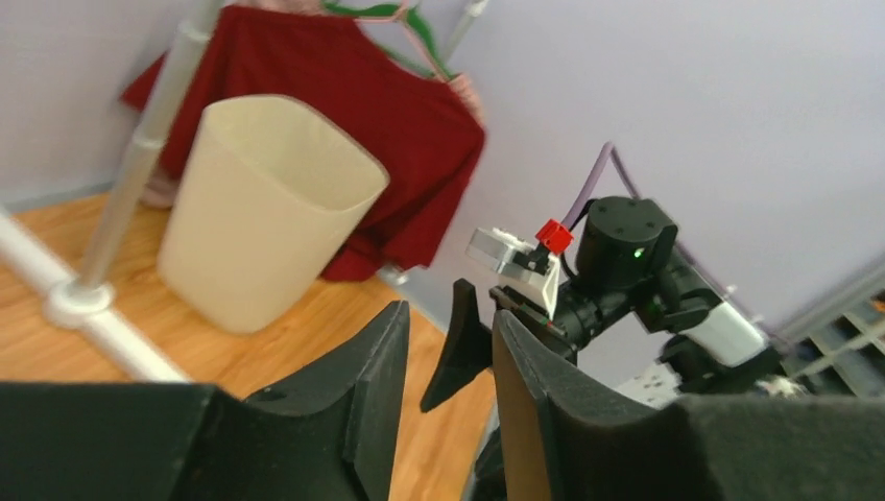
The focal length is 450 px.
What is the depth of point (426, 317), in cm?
95.7
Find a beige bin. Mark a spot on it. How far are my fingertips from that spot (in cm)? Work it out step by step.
Where the fingertips would meet: pixel (448, 311), depth ≈ 14.9 cm
Beige bin: pixel (238, 206), depth ≈ 51.5 cm
Ahead = object depth - fingertip depth = 51.5 - 14.9 = 36.6 cm
Right of the fingertips ≈ -24.3 cm
Down from the fingertips ≈ -7.5 cm
Straight-line distance = sqrt(ahead^2 + right^2 + down^2) = sqrt(36.6^2 + (-24.3)^2 + (-7.5)^2) = 44.6 cm
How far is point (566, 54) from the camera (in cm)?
74.7
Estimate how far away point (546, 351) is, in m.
0.10
